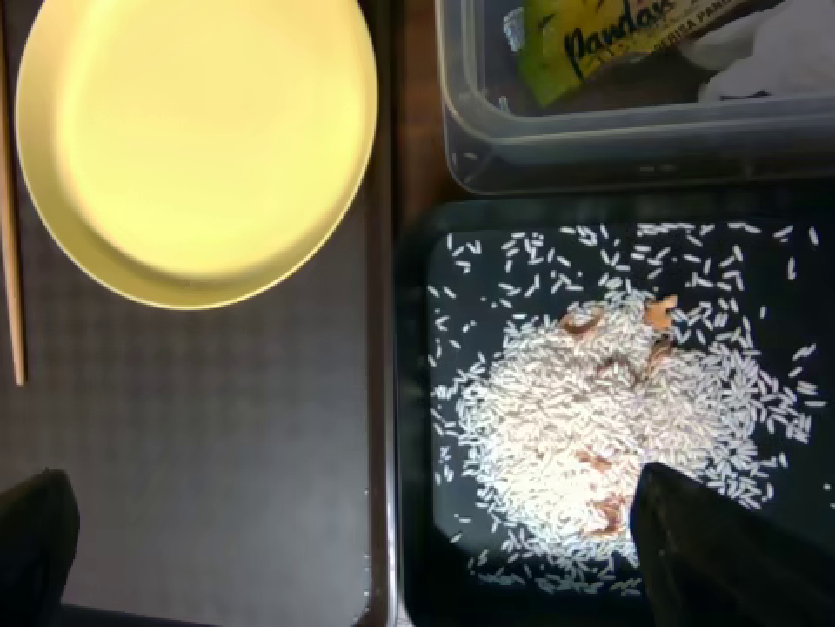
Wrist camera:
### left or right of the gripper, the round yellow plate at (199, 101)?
Left

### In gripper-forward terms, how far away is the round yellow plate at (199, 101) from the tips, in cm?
22.7 centimetres

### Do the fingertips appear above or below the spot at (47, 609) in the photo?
Above

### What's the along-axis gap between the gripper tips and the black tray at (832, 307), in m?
0.134 metres

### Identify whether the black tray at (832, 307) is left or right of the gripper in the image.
Right

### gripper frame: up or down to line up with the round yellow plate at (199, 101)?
Up

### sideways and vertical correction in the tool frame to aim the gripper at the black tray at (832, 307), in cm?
Right: 19.5 centimetres / down: 2.1 centimetres

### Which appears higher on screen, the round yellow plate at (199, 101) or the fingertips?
The round yellow plate at (199, 101)

